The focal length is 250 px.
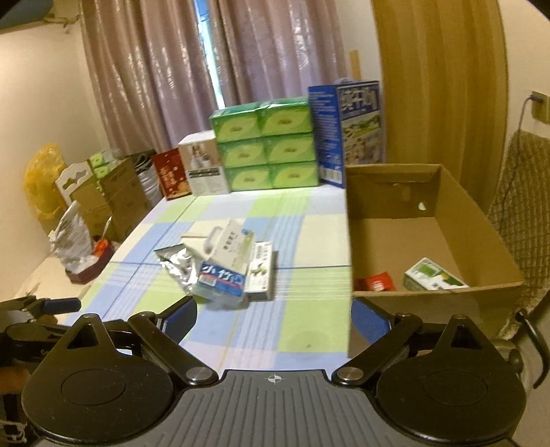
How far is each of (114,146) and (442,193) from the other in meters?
2.150

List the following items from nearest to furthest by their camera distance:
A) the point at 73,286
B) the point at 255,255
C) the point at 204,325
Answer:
1. the point at 204,325
2. the point at 255,255
3. the point at 73,286

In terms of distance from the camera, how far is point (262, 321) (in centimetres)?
38.3

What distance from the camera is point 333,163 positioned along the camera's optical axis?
65.3 cm

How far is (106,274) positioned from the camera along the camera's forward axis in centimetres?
54.5

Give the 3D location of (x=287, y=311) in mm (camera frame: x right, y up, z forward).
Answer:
(21, -114, 391)

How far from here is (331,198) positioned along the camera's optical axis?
64.5 cm

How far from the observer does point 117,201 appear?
1.206 m

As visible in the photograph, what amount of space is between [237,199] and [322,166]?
0.257 m

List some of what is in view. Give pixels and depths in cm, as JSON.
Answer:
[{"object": "crumpled white-and-blue packet", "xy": [221, 280], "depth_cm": 40.2}]

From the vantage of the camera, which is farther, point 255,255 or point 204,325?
point 255,255

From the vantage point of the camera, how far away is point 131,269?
0.548 metres

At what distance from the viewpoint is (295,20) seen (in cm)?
107.3

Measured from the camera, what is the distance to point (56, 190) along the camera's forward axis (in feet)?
3.719

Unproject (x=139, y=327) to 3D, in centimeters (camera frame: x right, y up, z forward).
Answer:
(-4.7, -3.1, 7.7)

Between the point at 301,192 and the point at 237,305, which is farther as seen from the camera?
the point at 301,192

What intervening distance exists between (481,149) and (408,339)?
963mm

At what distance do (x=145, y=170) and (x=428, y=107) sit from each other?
158.4 cm
